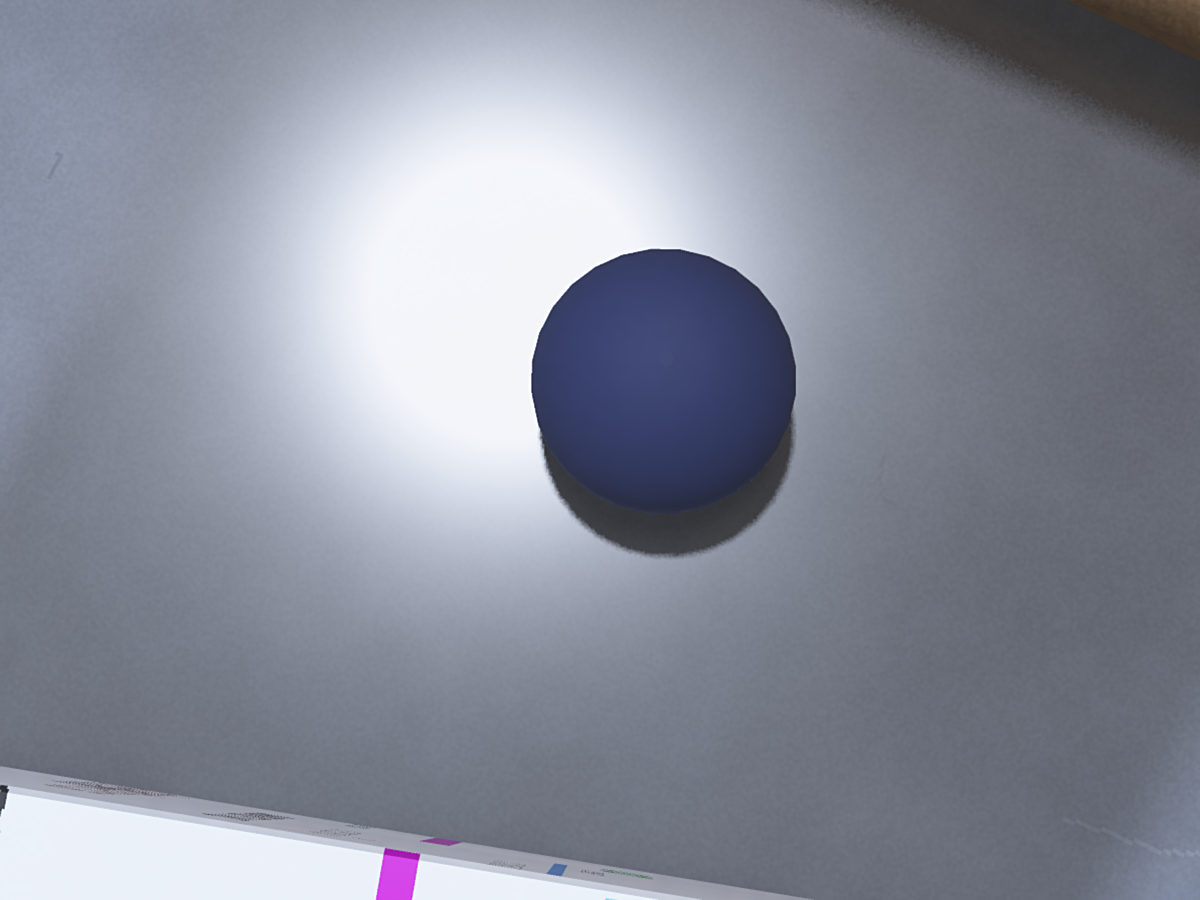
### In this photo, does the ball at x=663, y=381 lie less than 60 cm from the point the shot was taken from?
yep

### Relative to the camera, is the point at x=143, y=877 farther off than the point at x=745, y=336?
nope

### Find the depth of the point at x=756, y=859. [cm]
approx. 40.0 cm

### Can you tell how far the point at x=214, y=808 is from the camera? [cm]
approx. 35.8 cm

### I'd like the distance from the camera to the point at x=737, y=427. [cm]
approx. 37.4 cm

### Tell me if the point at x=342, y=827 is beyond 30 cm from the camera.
yep

